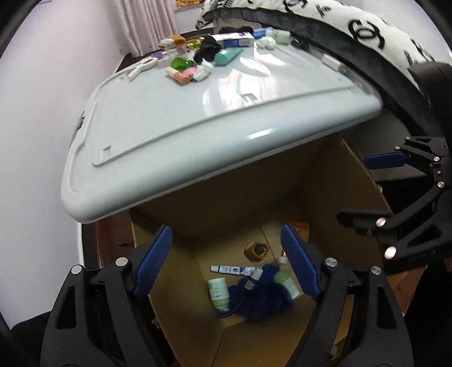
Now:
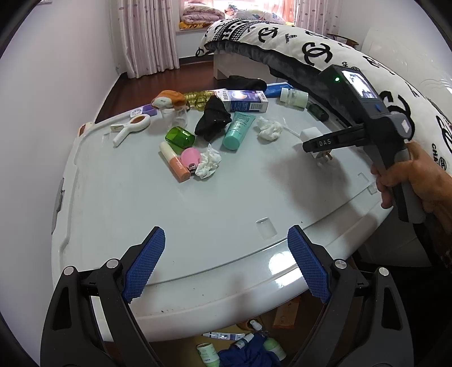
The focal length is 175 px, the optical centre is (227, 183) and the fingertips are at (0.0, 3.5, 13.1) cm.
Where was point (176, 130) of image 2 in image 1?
[179, 59]
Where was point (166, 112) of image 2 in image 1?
[171, 51]
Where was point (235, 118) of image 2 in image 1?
[225, 48]
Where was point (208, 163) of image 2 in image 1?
[203, 69]
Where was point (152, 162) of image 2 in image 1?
[159, 81]
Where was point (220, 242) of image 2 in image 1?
[211, 107]
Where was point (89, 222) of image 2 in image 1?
[106, 126]
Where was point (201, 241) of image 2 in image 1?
[196, 109]
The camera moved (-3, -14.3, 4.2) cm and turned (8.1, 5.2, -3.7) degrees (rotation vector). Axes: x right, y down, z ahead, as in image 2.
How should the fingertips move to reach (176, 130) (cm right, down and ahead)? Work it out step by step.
In image 1: (179, 59)
Lens distortion: too large to triangulate
Depth by eye: about 28.1 cm
Right of the camera: about -8.7 cm
Down from the camera: about -9.2 cm
From the fingertips = (right, down, depth) - fingertips = (-8.7, -9.2, 28.1) - (0.0, 3.5, 13.1) = (-8.7, -12.7, 15.0) cm
Is that point where the fingertips would close? no
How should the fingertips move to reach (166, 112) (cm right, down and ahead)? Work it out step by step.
In image 1: (171, 51)
Lens distortion: too large to triangulate
Depth by eye: about 28.6 cm
Right of the camera: about -11.1 cm
Down from the camera: about -13.1 cm
From the fingertips = (right, down, depth) - fingertips = (-11.1, -13.1, 28.6) - (0.0, 3.5, 13.1) = (-11.1, -16.6, 15.5) cm
Is that point where the fingertips would close? no
